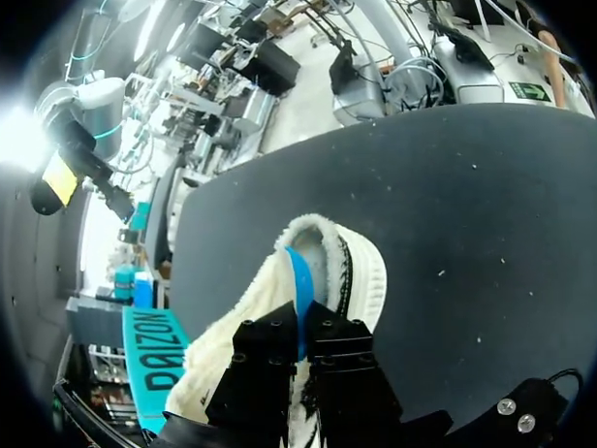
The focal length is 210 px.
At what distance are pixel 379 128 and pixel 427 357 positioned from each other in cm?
18.9

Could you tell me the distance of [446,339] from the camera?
0.296ft

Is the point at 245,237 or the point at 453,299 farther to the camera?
the point at 245,237

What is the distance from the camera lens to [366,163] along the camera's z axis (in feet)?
0.543

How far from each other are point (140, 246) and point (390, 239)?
5088 mm

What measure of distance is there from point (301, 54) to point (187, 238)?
254.8cm

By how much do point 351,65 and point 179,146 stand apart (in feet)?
10.735

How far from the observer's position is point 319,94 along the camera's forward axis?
142.1 cm

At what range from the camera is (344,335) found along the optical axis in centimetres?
7.3

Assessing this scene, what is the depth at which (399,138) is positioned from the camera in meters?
0.147

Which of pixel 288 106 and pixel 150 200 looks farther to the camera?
pixel 150 200

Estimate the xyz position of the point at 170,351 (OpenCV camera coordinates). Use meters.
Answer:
(-0.251, 0.244, 0.282)

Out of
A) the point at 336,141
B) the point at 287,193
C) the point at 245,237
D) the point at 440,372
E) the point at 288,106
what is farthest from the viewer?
the point at 288,106

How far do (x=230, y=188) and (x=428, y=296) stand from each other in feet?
1.067

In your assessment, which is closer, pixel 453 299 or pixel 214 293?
pixel 453 299

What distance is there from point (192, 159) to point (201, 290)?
3.051m

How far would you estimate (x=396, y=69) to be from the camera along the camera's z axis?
0.541 metres

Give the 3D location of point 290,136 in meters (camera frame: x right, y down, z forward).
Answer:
(-0.066, -0.694, 1.520)

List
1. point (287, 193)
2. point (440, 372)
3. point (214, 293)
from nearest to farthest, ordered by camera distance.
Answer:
point (440, 372) → point (287, 193) → point (214, 293)

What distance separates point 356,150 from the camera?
176 mm

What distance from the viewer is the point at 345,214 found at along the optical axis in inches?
6.66

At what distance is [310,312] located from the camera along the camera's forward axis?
0.308 ft

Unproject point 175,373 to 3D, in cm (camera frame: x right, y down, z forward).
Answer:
(-20.5, 24.4, 22.4)
